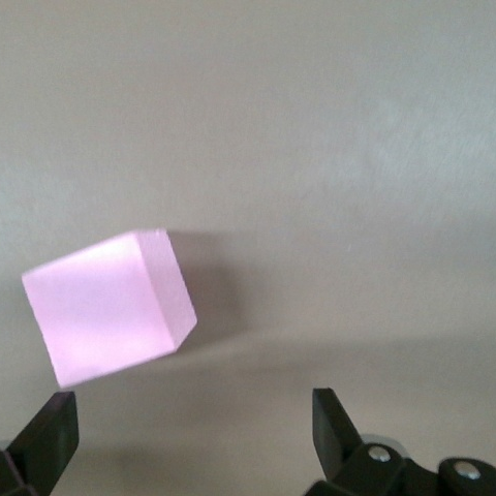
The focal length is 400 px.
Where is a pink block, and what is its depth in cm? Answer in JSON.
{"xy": [111, 304], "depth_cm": 18.3}
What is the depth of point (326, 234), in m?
0.231
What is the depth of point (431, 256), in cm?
22.5
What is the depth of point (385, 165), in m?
0.225
